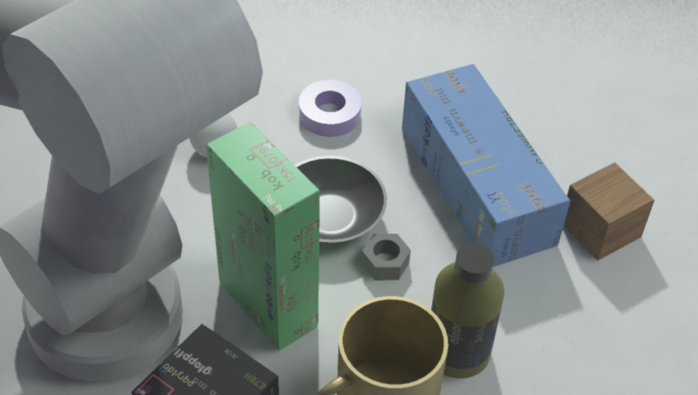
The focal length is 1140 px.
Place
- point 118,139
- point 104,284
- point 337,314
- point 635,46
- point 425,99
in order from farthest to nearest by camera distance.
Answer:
point 635,46 → point 425,99 → point 337,314 → point 104,284 → point 118,139

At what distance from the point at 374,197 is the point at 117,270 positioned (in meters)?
0.291

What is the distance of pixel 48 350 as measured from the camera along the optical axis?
947 mm

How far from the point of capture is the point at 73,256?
0.850 m

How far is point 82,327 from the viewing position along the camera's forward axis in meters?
0.953

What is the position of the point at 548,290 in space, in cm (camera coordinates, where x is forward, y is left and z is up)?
(104.1, -18.2, -8.5)

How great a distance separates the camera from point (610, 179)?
1057mm

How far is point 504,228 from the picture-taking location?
1.015m

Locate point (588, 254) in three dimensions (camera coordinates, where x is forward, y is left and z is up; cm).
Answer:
(106.9, -22.5, -5.4)

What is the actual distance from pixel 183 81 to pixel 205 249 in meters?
0.440

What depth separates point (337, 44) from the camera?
49.22 inches

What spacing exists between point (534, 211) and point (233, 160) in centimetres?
28.9

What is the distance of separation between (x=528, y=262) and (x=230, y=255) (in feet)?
0.925

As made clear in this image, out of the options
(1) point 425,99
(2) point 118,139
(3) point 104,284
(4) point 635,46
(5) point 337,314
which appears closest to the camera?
(2) point 118,139

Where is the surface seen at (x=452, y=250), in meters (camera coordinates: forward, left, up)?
(1.068, -0.097, -0.050)

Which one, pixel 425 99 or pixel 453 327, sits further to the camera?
pixel 425 99

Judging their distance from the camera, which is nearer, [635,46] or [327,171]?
[327,171]

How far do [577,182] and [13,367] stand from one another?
1.732 feet

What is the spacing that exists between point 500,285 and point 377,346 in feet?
0.402

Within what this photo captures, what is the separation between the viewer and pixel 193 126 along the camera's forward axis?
0.664m

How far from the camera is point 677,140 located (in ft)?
3.838

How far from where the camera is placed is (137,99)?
622 mm
